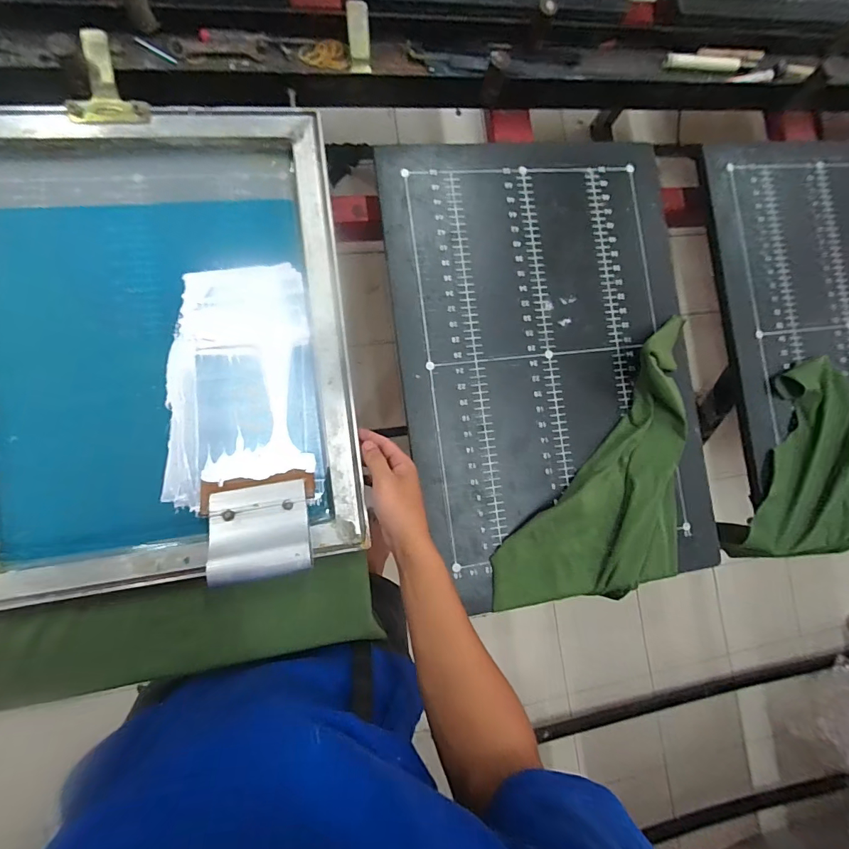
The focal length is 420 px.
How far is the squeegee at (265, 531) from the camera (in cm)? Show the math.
Edge pixels: (260, 483), (260, 579)
Actual size ~ 10.5 cm
Size in pixels = 579 - 483 = 96 px
Depth = focal length * actual size / size in pixels = 420 * 10.5 / 96 = 45.9 cm
